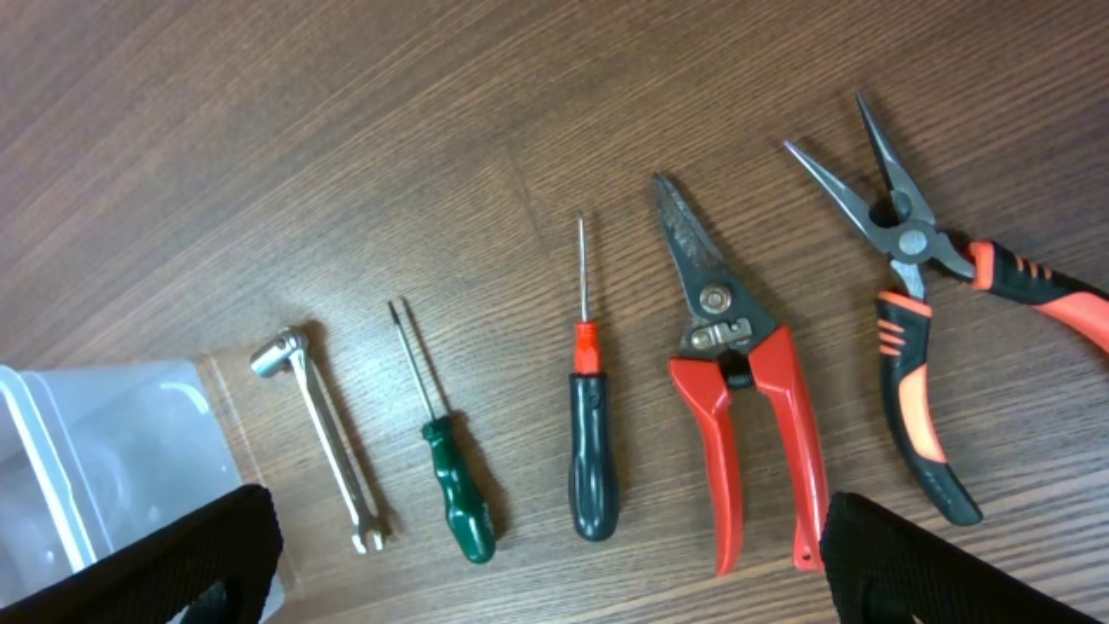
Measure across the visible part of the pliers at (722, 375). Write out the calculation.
Real size ≈ 4.9 cm
Edges: (676, 387), (798, 358)
Size in the image = √((798 - 676)² + (387 - 358)²) = 125 px
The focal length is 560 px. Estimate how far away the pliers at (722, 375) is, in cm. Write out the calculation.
Depth = focal length × real size / size in the image = 560 × 4.9 / 125 = 22.0 cm
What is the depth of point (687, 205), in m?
0.242
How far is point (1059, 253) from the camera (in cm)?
20.3
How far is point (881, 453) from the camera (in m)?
0.226
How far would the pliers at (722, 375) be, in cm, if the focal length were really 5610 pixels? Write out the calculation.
Depth = focal length × real size / size in the image = 5610 × 4.9 / 125 = 219.9 cm
